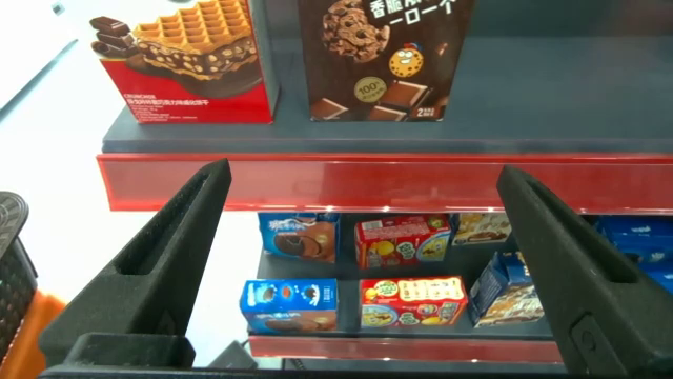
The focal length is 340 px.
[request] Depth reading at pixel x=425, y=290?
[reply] 47.4 cm.
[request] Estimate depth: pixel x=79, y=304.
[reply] 7.0 cm.
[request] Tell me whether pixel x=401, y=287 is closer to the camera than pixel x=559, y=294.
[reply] No.
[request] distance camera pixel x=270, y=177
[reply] 23.3 cm.
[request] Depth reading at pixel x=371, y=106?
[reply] 23.1 cm.
